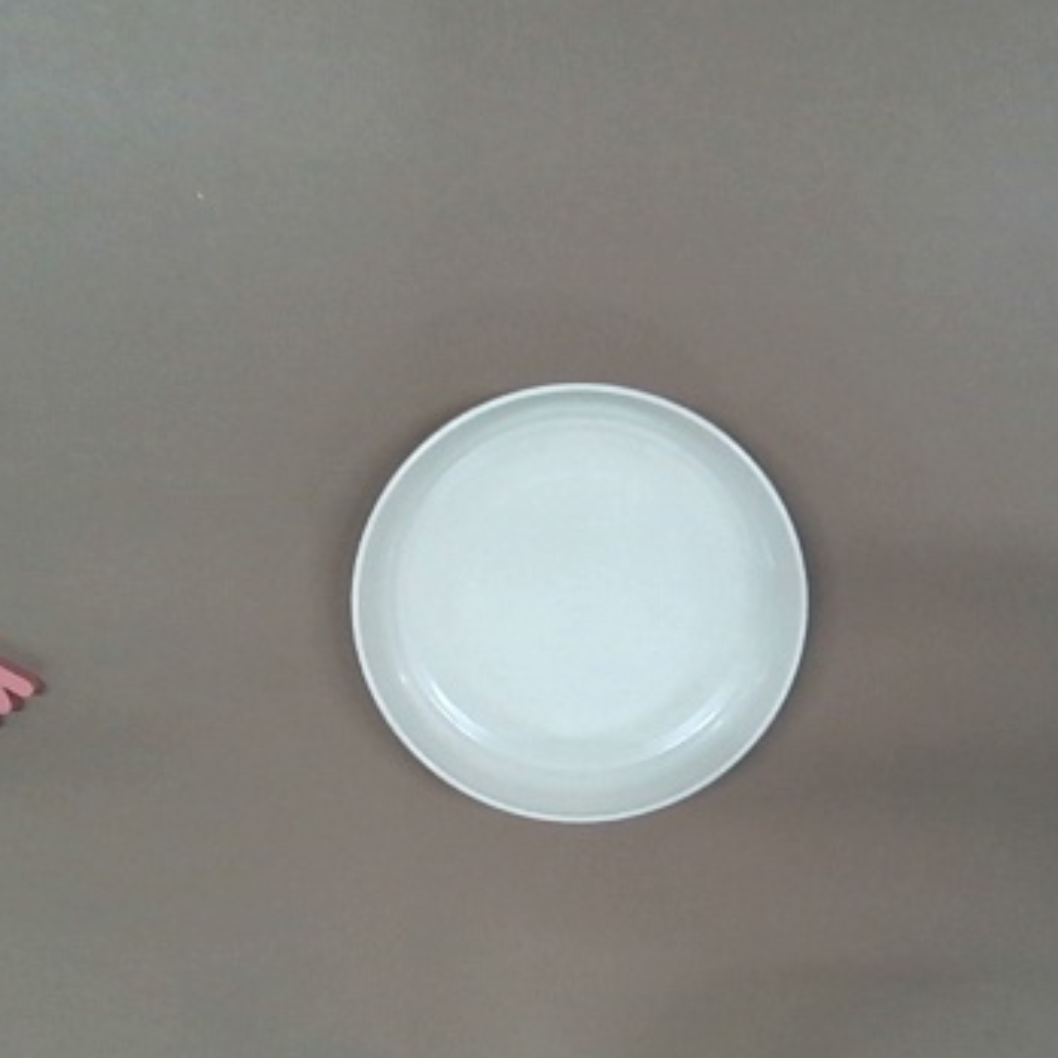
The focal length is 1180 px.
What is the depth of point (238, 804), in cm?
56.5
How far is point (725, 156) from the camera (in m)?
0.48
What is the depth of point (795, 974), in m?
0.61
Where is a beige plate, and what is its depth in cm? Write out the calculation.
Location: (579, 600)
Opposite edges: (351, 603), (810, 603)
Size in pixels = 810 - 351 = 459 px
True size ≈ 20.0 cm
Depth = focal length * true size / size in pixels = 1180 * 20.0 / 459 = 51.4 cm
